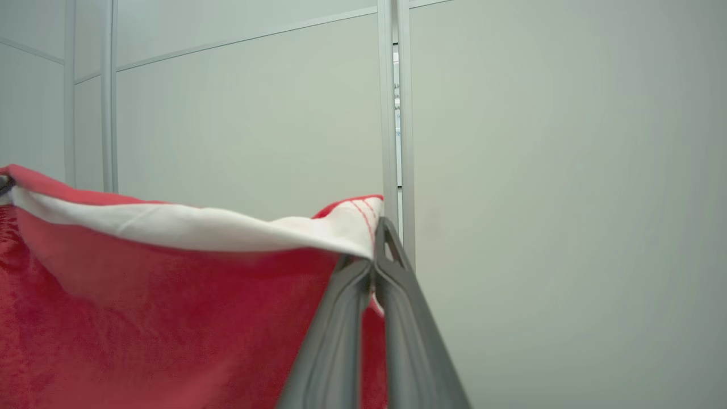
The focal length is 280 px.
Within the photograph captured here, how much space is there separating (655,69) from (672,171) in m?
0.23

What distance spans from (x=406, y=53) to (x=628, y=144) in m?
0.56

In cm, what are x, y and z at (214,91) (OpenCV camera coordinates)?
(-44.2, -33.2, 82.5)

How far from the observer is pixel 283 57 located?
766mm

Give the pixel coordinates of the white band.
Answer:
(199,226)

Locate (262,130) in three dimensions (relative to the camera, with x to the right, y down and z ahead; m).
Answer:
(-0.288, -0.208, 0.798)

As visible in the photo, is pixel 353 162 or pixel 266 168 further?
pixel 266 168

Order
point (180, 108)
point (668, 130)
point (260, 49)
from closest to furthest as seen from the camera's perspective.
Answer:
point (668, 130) → point (260, 49) → point (180, 108)

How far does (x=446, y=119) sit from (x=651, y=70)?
45.1 cm

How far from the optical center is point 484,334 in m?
0.69

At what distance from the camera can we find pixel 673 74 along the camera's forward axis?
576 mm

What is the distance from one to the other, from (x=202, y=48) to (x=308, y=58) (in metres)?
0.35

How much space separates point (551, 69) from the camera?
2.102 feet

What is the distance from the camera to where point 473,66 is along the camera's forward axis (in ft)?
2.25

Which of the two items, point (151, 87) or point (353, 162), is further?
point (151, 87)

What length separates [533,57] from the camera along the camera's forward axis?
65.1 cm

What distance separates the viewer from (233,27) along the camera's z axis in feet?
2.60

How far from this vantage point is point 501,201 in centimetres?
67.7
